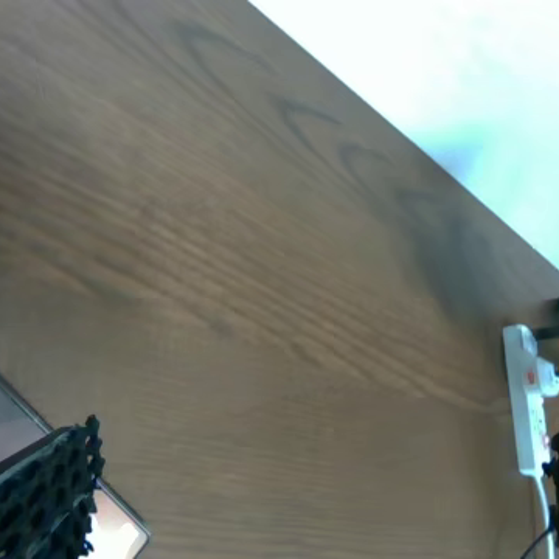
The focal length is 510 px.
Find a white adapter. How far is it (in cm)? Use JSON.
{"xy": [536, 382], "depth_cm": 69.5}
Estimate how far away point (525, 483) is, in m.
0.677
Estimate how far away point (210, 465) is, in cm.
34.2
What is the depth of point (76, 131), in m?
0.336
